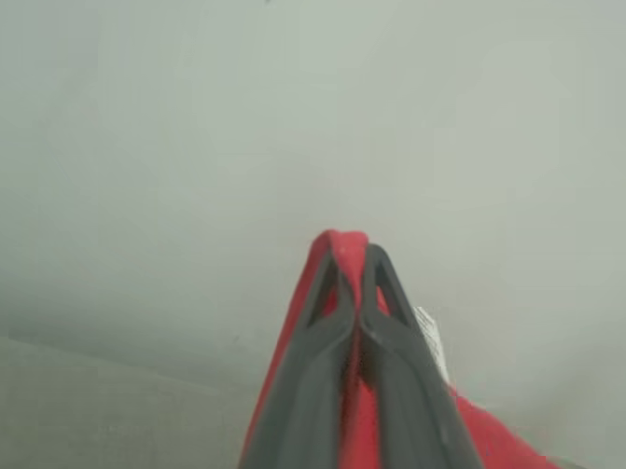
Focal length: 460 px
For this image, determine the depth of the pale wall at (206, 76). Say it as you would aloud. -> thirty-four centimetres
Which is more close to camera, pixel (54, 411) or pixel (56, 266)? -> pixel (54, 411)
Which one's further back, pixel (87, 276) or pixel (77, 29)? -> pixel (87, 276)
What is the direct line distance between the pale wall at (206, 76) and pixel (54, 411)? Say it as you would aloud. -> twenty-four centimetres
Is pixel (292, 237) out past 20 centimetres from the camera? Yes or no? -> yes
